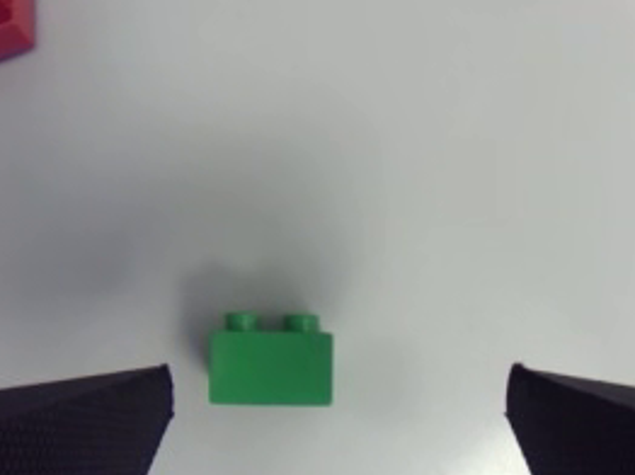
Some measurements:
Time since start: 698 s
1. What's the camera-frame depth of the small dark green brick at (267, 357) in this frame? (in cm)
Around 13.6 cm.
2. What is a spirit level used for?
It shows whether a surface is level or plumb.
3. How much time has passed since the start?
698 s
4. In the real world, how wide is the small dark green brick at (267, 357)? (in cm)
2.1 cm or so.
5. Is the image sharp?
No, the image looks soft and slightly blurry.
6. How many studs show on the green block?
Two studs.
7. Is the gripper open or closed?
It's open.
